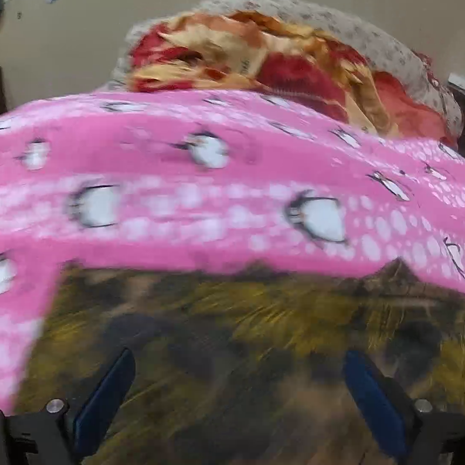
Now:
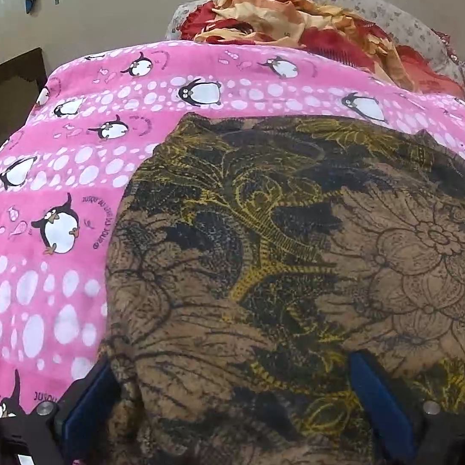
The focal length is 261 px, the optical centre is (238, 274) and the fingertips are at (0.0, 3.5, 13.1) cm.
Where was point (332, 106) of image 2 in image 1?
[267, 227]
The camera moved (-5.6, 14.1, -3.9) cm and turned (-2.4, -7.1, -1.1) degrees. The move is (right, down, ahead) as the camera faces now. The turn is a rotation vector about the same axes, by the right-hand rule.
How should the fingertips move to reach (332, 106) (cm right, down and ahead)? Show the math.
Match in image 1: (267, 227)
Lens distortion: too large to triangulate
Estimated depth ≈ 23.2 cm
Right of the camera ≈ 10.4 cm
Down from the camera ≈ -18.6 cm
From the fingertips = (right, down, depth) - fingertips = (10.4, -18.6, 23.2) - (0.0, 3.5, 13.1) = (10.4, -22.1, 10.1) cm
Between the fingers? no
